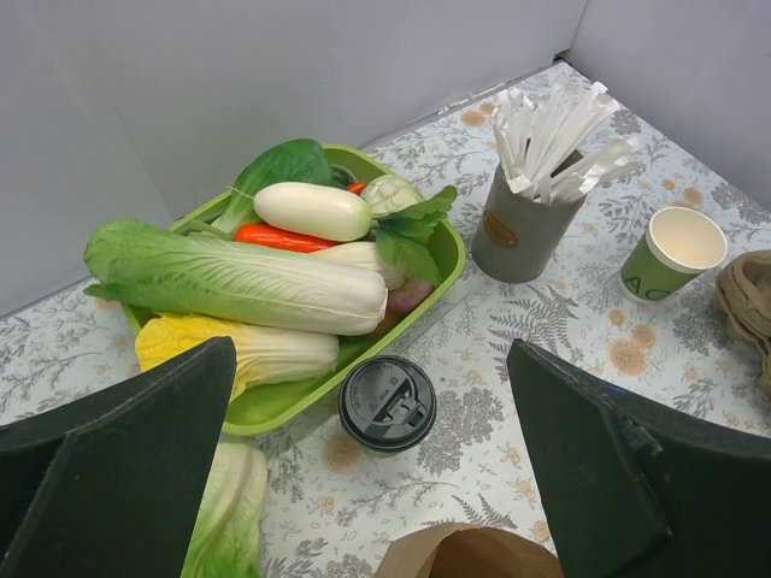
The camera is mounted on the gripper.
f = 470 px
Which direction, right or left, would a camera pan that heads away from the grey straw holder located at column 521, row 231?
left
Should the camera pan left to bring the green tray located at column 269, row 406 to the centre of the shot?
yes
